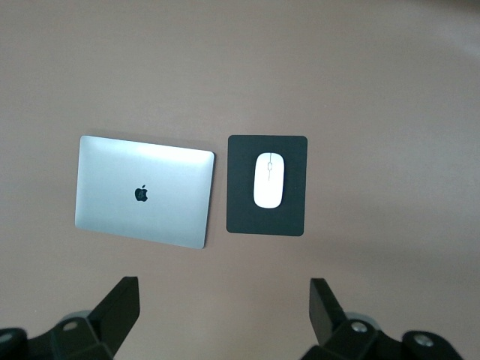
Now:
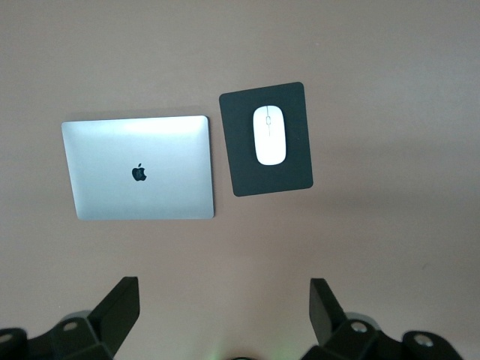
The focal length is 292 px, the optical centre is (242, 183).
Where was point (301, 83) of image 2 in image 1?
[305, 138]
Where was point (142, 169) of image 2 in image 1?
[144, 191]
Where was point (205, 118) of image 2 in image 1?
[212, 154]
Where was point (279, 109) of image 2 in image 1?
[281, 157]
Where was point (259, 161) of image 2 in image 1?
[256, 202]
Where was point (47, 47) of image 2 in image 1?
[85, 69]
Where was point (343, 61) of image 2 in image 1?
[346, 124]
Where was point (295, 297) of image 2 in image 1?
[269, 344]
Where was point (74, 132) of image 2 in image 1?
[91, 146]
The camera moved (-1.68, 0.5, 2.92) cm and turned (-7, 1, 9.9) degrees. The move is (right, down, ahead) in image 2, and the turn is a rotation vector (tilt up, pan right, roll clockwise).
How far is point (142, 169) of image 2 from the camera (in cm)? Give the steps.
Match in image 1: (144, 191)
Lens distortion: small
With the camera's turn undone = (144, 191) rotated by (7, -1, -9.9) degrees = (138, 173)
Shift in x = 138 - 142 = -4 px, too small to triangulate
Depth ≈ 60.2 cm
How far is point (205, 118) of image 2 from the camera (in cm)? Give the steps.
Match in image 1: (212, 154)
Lens distortion: small
With the camera's turn undone = (212, 154) rotated by (7, -1, -9.9) degrees = (198, 124)
Shift in x = 198 - 205 = -7 px, too small to triangulate
Depth ≈ 56.8 cm
